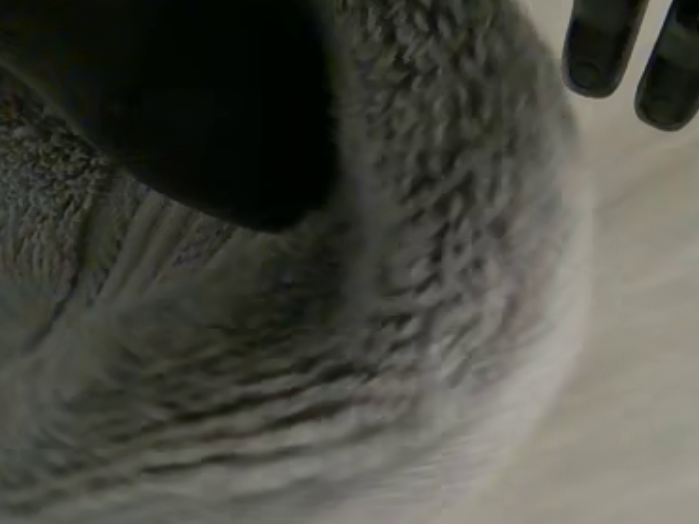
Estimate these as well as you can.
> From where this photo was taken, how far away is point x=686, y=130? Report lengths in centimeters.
59.3cm
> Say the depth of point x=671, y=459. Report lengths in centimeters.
53.3cm
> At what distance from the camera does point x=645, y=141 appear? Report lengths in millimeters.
604mm
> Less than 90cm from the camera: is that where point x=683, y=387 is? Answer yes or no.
Yes
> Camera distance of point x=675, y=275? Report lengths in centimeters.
56.6cm
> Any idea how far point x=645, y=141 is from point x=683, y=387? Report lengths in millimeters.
203mm
